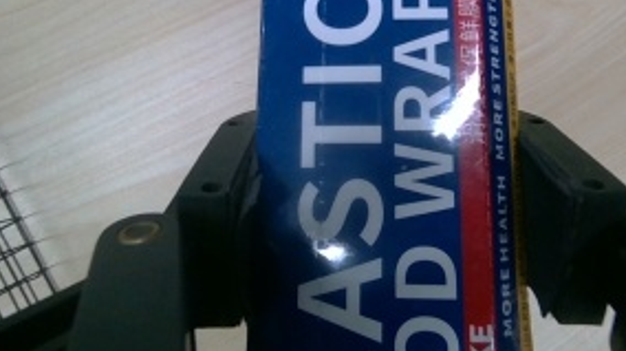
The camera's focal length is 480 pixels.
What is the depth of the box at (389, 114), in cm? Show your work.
True size ≈ 4.5 cm
Edge pixels: (258, 114), (514, 114)
Size in pixels = 514 − 258 = 256 px
Distance = focal length × true size / size in pixels = 480 × 4.5 / 256 = 8.4 cm
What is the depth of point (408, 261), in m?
0.08
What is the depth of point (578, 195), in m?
0.07
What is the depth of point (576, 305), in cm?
7.5
